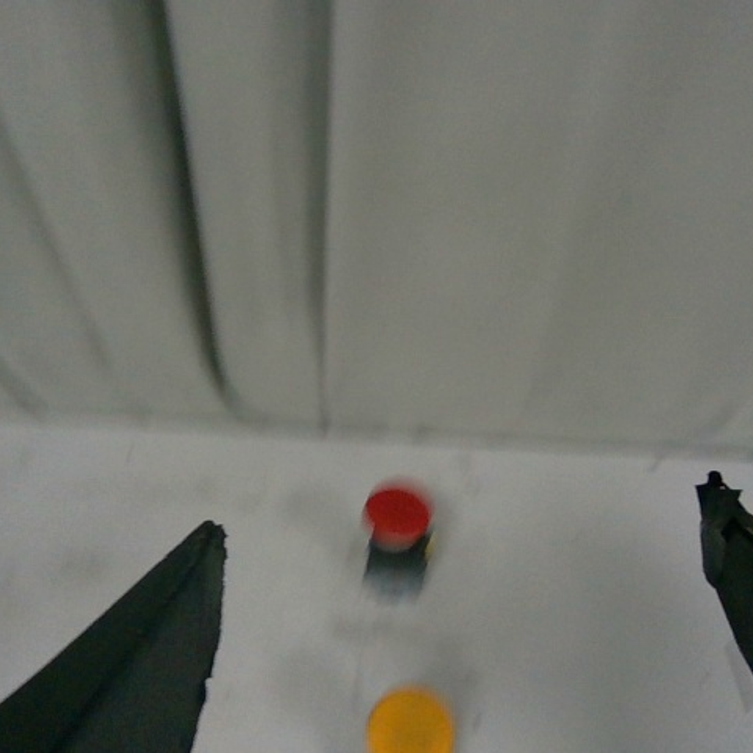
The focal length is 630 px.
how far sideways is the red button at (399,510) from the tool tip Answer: Left: 0.3 centimeters
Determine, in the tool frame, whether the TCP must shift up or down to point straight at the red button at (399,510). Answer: Down
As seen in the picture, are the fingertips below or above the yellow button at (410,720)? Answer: Above
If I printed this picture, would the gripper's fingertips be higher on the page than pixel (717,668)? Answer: Yes
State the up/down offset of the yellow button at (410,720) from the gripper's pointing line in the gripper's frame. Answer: Down: 22.7 centimeters
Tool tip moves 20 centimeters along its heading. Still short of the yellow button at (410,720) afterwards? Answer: No
